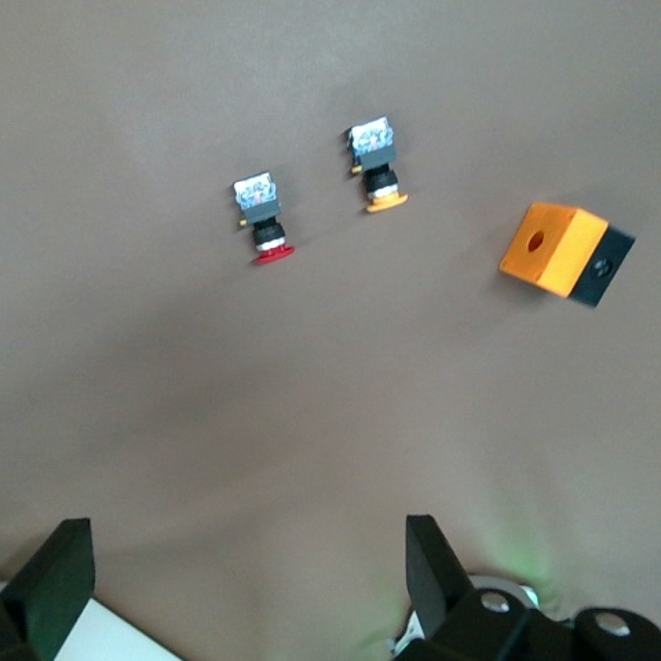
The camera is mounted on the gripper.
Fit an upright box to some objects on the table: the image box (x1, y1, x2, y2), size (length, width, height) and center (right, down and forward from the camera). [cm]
- orange and black box: [500, 202, 635, 307]; [7.4, 7.0, 7.5]; [21.5, -7.4, 52.1] cm

